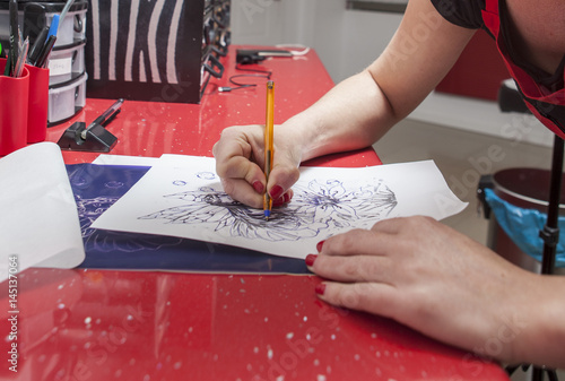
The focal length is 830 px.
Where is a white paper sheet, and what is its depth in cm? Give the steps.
Pixel: (288, 226)
Opposite edges: (92, 226), (458, 199)
Size in the image = √((458 - 92)² + (226 - 199)²) = 367 px
Real size ≈ 33.0 cm
Distance from the camera = focal length × real size / size in the image = 830 × 33.0 / 367 = 74.6 cm
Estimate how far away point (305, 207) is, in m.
0.750
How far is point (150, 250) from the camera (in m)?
0.657
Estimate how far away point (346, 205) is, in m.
0.756
